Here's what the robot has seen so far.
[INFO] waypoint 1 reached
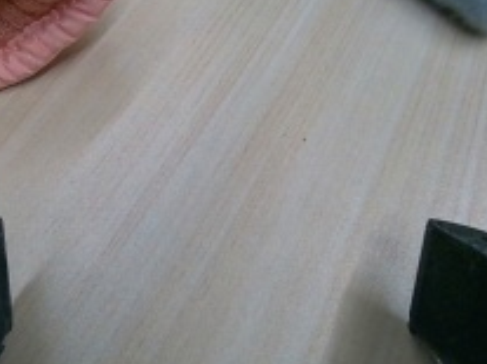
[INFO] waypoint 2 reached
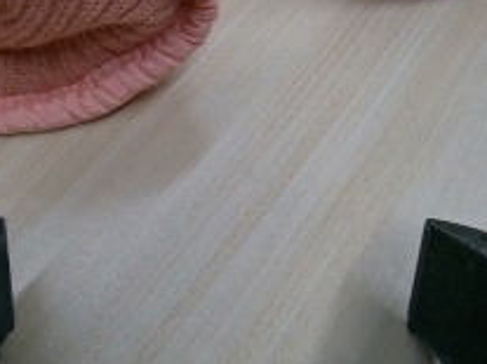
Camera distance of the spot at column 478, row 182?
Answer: About 12.9cm from the camera.
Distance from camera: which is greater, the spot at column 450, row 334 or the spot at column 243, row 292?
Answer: It would be the spot at column 243, row 292.
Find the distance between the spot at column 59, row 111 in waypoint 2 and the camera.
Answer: 11.7cm, roughly.
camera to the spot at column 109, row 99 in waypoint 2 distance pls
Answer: Maybe 11.8cm.
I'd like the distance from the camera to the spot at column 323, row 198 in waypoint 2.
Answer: Around 12.1cm.
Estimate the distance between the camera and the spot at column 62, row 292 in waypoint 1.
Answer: Close to 10.0cm.
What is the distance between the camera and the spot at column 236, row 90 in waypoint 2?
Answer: It's roughly 13.5cm from the lens.
